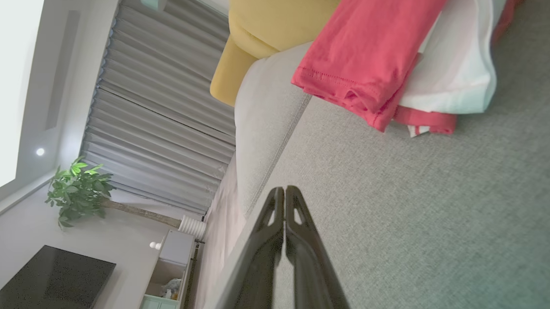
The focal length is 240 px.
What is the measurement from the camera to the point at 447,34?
141mm

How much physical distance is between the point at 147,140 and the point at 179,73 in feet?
3.556

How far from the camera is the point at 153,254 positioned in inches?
115.45

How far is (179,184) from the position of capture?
3.905 m

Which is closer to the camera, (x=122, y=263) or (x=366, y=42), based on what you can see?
(x=366, y=42)

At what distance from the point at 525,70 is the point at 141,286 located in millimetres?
3193

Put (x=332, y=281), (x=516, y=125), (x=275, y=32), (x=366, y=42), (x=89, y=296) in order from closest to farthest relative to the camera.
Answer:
(x=332, y=281) → (x=516, y=125) → (x=366, y=42) → (x=275, y=32) → (x=89, y=296)

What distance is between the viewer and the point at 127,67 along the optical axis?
3.326 metres

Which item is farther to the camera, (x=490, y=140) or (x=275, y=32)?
(x=275, y=32)

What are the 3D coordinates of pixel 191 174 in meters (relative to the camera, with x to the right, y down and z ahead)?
(-1.321, 0.322, 3.889)

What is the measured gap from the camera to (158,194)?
3.893 metres

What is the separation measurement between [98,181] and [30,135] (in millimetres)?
948

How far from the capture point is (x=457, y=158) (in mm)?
134

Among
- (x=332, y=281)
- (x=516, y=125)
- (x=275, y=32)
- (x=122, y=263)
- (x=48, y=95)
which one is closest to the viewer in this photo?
(x=332, y=281)

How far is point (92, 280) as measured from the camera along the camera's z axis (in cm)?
225.0

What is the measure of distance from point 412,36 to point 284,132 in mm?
465

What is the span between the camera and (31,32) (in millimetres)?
2369

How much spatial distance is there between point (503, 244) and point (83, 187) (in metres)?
3.626

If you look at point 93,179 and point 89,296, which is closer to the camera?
point 89,296

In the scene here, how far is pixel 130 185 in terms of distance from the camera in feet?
12.412

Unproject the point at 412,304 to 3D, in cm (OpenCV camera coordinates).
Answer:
(7.6, 8.3, 12.3)

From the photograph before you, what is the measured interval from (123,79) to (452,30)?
396.8 centimetres

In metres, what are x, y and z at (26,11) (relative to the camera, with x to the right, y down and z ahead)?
(-2.291, -1.323, 2.263)
